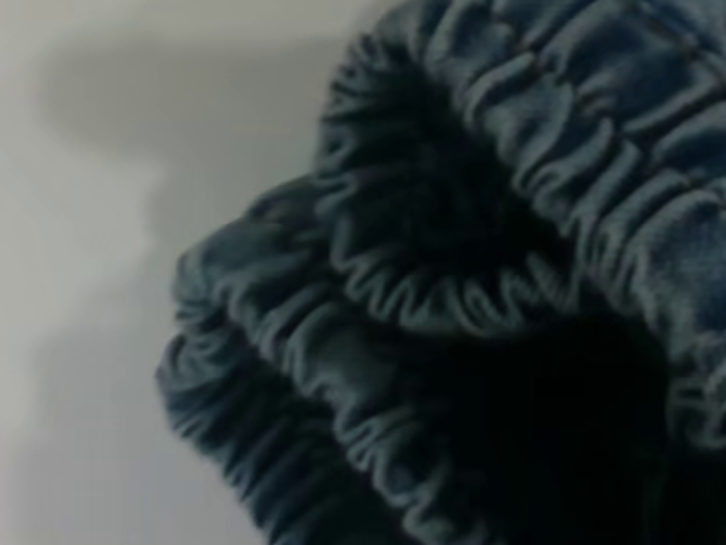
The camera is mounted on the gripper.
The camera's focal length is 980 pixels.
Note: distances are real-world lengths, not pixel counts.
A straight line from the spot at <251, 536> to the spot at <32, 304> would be 88 millimeters long.
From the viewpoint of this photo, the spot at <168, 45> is 270 millimeters away.
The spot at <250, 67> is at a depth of 274 millimeters.
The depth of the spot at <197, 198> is 273 millimeters.
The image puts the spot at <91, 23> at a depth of 267 millimeters.
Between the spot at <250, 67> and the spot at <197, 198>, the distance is 39 millimeters.
